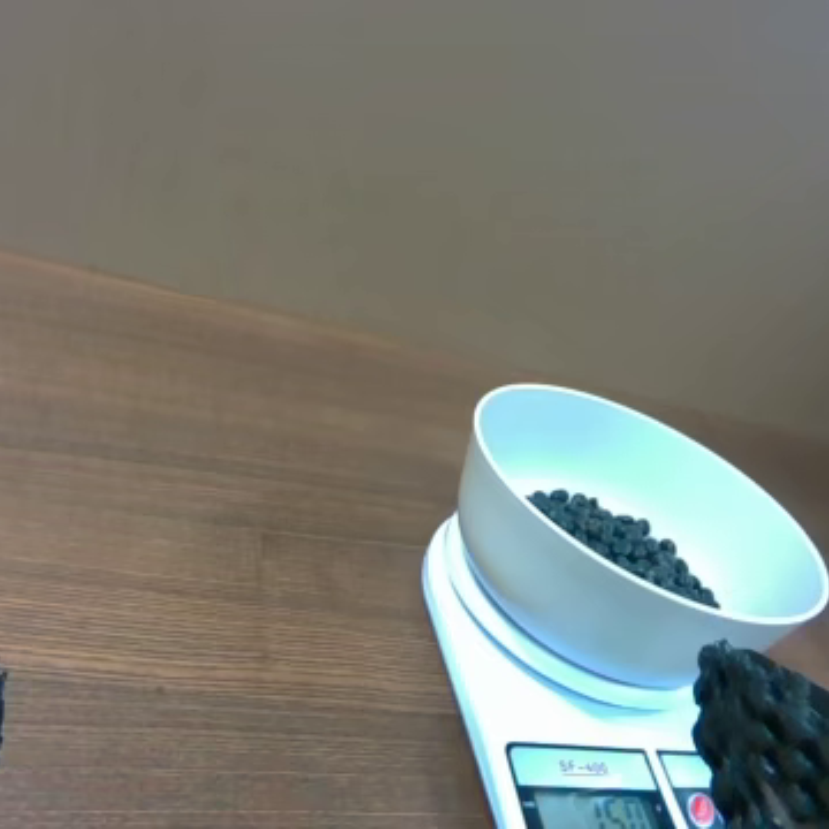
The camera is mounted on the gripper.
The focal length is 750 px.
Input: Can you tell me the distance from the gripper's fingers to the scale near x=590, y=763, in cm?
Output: The scale near x=590, y=763 is 24.3 centimetres away.
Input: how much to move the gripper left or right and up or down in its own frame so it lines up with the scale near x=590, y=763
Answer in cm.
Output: The gripper should go 8.9 centimetres to the right and 18.2 centimetres down.
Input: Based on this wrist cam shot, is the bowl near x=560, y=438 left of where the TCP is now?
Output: no
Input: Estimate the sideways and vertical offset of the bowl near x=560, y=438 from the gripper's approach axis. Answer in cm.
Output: In the tool frame, pointing the fingers straight at the bowl near x=560, y=438 calls for a shift of 10.6 centimetres to the right and 11.9 centimetres down.
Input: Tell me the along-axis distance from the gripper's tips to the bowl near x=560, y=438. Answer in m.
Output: Still 0.291 metres.
